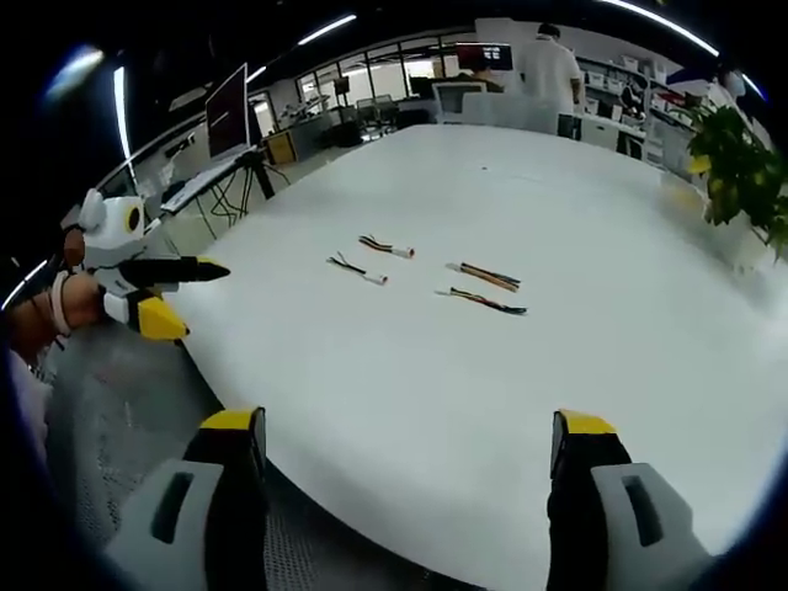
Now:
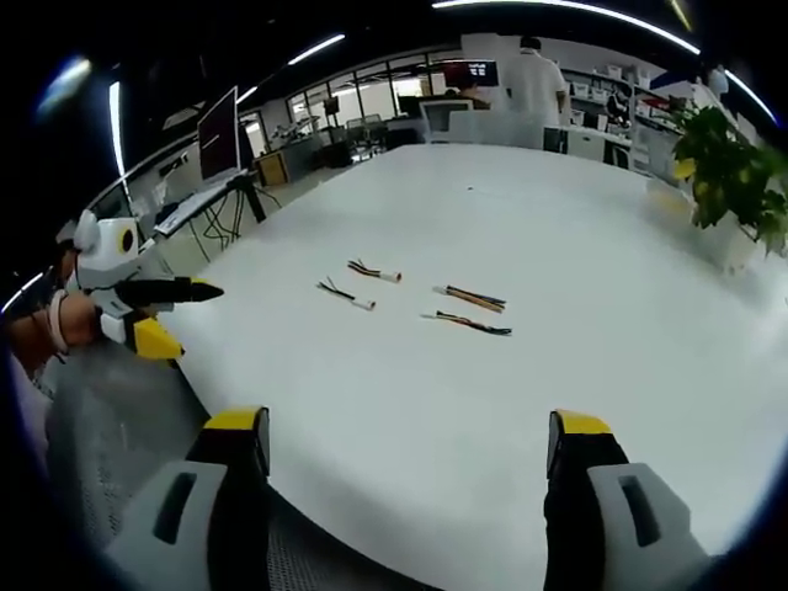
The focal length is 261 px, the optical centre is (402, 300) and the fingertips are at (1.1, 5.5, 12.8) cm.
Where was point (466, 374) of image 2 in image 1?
[479, 353]
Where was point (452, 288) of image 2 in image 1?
[466, 265]
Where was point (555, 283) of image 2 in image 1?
[570, 266]
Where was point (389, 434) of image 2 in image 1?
[398, 412]
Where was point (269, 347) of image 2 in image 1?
[276, 325]
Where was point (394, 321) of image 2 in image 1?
[406, 297]
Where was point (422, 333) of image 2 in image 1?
[435, 309]
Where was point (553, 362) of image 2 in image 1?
[566, 345]
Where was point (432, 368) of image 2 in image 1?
[445, 346]
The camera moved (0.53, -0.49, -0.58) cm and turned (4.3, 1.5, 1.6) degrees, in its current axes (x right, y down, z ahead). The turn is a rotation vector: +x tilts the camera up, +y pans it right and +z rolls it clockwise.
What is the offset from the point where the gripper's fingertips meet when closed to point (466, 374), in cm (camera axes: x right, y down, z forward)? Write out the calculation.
Match in image 1: (479, 353)
Lens distortion: small
Without the rotation = (479, 353) rotated by (-4.3, -1.5, -1.6) degrees = (475, 371)
Disparity in x = 475 − 466 = 9 px, too small to triangulate
Depth ≈ 21.0 cm
Right of the camera ≈ 5.4 cm
Down from the camera ≈ 6.3 cm
From the fingertips = (right, down, depth) − fingertips = (5.4, 6.3, 21.0) − (1.1, 5.5, 12.8) = (4.3, 0.8, 8.2) cm
Between the fingers? no
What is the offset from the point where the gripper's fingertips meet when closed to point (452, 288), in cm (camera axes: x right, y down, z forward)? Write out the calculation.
Match in image 1: (466, 265)
Lens distortion: small
Without the rotation = (466, 265) rotated by (-4.3, -1.5, -1.6) degrees = (458, 283)
Disparity in x = 458 − 452 = 6 px, too small to triangulate
Depth ≈ 28.6 cm
Right of the camera = (x − centre x) × depth / focal length = (452 − 402) × 28.6 / 261 = 5.5 cm
Down from the camera = (y − centre y) × depth / focal length = (288 − 300) × 28.6 / 261 = -1.3 cm
From the fingertips = (right, down, depth) − fingertips = (5.5, -1.3, 28.6) − (1.1, 5.5, 12.8) = (4.4, -6.8, 15.8) cm
Between the fingers? no
